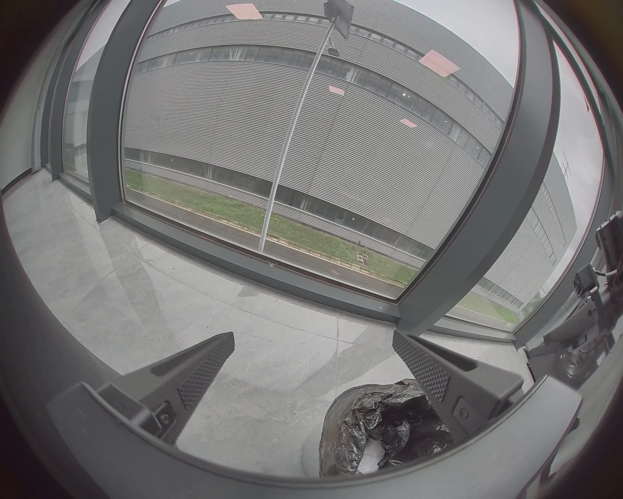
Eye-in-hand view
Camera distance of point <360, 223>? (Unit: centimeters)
51.7
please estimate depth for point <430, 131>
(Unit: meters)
0.345
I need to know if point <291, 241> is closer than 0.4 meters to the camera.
no
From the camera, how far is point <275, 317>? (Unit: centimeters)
49.1
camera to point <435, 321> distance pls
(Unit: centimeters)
47.7
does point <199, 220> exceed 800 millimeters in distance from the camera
no
